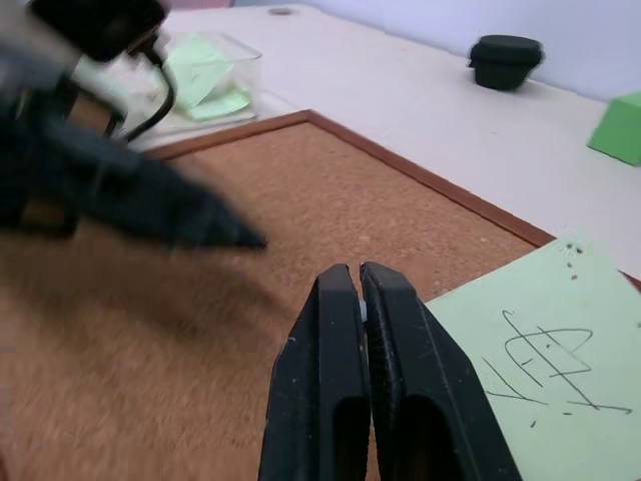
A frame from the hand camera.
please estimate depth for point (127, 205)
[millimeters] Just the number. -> 119
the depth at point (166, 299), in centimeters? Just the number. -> 17.6
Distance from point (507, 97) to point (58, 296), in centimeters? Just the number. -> 51.5
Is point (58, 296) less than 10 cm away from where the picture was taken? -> No
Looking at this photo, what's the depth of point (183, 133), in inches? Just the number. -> 12.7
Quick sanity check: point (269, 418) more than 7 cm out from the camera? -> No
